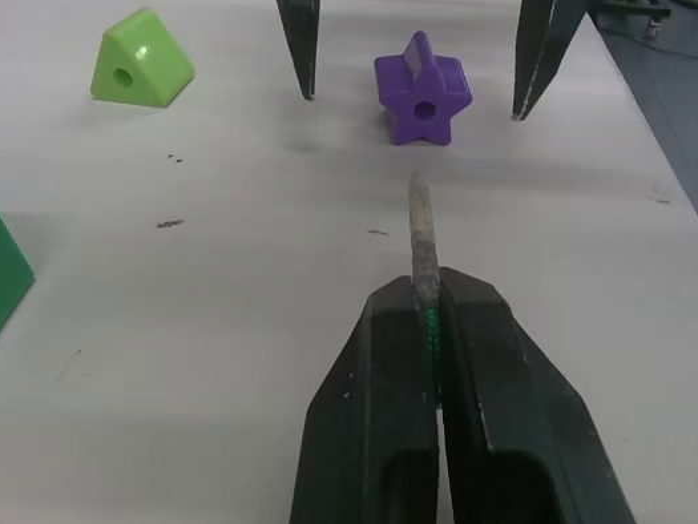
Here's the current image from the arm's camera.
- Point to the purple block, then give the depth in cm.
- x=422, y=89, 17 centimeters
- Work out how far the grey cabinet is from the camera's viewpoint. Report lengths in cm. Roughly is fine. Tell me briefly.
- I don't see a grey cabinet.
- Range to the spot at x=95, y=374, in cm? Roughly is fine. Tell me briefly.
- I'd say 12 centimeters.
